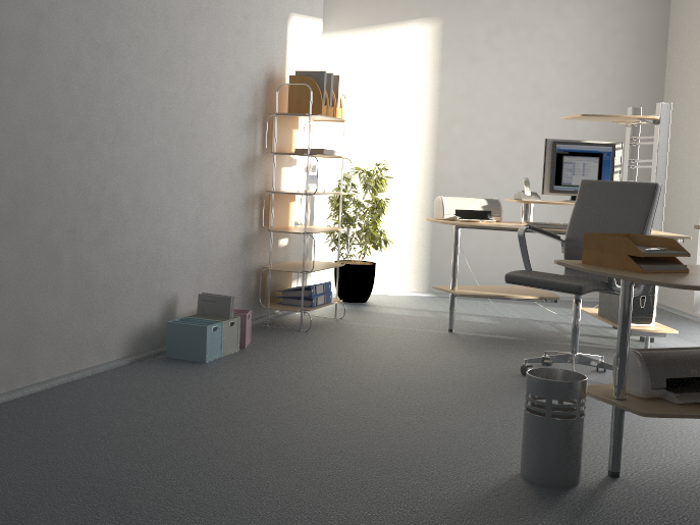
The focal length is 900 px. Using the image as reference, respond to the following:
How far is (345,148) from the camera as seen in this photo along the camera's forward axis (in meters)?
7.53

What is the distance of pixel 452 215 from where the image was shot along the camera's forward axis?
6.04 metres

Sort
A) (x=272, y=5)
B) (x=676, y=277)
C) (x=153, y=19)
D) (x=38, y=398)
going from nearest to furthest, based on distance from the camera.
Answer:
(x=676, y=277) → (x=38, y=398) → (x=153, y=19) → (x=272, y=5)

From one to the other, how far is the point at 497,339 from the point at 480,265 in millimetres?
2002

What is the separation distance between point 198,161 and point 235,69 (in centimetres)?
70

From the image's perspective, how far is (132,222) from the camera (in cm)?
461

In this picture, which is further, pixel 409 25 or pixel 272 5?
pixel 409 25

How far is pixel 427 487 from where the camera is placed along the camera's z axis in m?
3.04

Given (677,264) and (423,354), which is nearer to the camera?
(677,264)

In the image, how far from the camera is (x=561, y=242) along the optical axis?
16.8 ft

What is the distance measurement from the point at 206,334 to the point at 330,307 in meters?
2.18

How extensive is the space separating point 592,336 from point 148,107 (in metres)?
3.30

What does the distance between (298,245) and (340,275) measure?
0.64 metres

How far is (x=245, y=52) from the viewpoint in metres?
5.56

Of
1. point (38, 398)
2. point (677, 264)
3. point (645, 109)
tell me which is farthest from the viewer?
point (645, 109)

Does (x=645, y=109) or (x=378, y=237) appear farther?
(x=645, y=109)

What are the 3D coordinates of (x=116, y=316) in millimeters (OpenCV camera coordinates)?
(-1177, 272, 4549)

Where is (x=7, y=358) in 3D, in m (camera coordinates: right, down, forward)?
(-1.46, 0.41, 3.84)

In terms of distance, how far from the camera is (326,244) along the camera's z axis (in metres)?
7.60

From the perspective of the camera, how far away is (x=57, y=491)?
2830 millimetres

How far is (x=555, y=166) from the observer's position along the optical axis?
6.08 metres

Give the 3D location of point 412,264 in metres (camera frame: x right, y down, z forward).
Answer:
(0.53, 0.02, 7.69)

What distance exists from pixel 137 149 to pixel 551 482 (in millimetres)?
2667
